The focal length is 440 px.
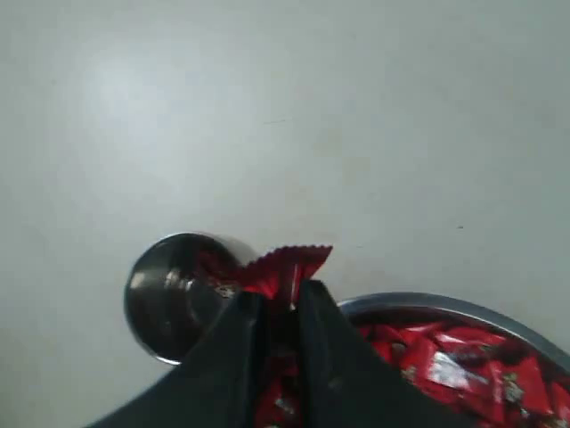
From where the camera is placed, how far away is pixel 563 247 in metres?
0.272

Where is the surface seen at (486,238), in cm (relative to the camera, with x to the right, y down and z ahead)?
(12.9, 2.7, 28.1)

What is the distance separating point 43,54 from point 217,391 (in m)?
0.394

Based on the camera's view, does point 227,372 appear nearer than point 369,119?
Yes

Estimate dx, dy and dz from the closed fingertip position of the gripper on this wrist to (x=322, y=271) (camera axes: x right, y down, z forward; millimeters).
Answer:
(27, 19, 173)

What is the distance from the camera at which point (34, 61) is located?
37.6 centimetres

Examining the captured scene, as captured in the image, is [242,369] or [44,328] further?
[44,328]

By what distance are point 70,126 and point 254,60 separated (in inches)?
6.15

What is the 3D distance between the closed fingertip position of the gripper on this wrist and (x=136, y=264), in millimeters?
137

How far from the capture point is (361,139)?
31.1cm

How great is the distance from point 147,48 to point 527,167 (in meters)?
0.297

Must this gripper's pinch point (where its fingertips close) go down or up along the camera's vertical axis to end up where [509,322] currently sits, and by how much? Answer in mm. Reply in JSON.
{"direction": "down", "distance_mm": 35}

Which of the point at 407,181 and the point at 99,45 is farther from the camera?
the point at 99,45

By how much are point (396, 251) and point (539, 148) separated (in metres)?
0.115

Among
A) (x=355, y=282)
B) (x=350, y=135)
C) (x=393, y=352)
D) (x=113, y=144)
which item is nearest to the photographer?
(x=393, y=352)

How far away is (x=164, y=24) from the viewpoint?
1.194ft

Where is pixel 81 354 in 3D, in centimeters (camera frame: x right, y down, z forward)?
(-14.1, 11.0, 30.8)

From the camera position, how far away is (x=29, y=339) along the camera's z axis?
0.317m

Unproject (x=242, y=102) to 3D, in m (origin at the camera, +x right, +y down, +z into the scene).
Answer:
(-0.031, -0.070, 0.334)

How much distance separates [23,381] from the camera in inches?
12.19

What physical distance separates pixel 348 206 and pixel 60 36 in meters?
0.286

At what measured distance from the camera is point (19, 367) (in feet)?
1.026

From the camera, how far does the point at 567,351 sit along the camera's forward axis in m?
0.259

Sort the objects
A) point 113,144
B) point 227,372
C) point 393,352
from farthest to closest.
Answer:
point 113,144 > point 393,352 > point 227,372

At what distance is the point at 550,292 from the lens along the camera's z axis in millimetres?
268

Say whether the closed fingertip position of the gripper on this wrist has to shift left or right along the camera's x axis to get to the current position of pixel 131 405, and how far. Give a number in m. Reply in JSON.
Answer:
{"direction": "left", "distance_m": 0.021}

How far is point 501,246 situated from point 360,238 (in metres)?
0.087
